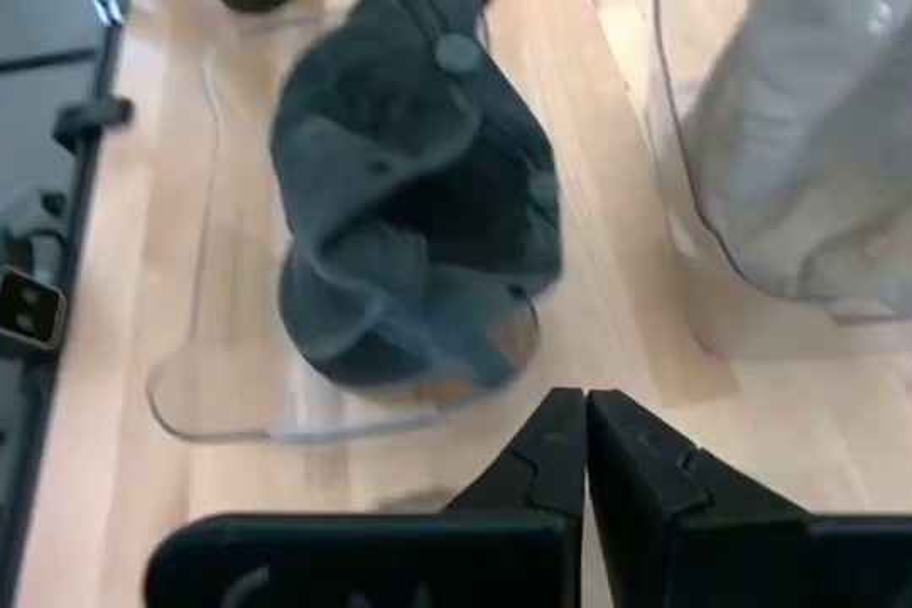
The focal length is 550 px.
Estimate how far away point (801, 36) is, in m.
0.180
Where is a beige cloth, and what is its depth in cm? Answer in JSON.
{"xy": [874, 132], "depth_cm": 20.6}
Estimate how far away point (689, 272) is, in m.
0.363
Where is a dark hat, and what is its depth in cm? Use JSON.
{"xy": [412, 152], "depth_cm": 20.3}
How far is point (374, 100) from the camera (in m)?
0.230
